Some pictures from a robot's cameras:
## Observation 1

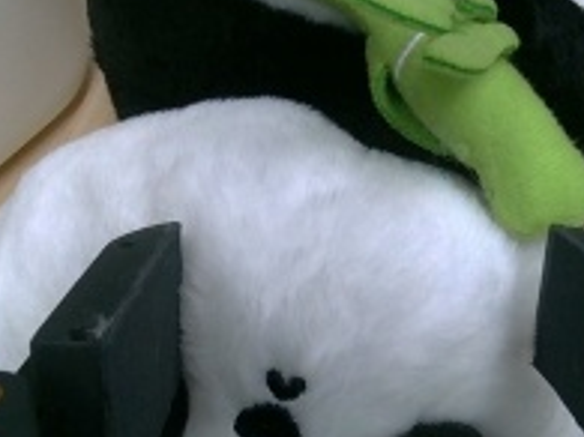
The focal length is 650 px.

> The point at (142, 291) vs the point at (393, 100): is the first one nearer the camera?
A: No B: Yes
B
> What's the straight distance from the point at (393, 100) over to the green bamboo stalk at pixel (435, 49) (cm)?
1.2cm
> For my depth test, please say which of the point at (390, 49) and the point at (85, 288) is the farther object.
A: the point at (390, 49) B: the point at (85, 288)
A
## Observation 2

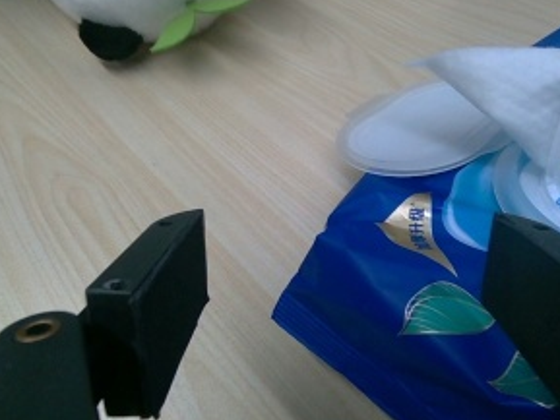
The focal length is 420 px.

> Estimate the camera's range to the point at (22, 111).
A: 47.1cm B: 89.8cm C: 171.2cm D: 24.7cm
D
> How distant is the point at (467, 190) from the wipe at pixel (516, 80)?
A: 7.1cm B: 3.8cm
B
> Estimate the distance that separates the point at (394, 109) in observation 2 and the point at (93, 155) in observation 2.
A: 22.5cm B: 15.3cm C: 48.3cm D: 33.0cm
B
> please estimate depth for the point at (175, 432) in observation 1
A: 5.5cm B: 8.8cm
B
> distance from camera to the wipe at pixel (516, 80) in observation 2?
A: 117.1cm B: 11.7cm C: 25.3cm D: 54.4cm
B
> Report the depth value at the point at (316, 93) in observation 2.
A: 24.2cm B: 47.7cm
A
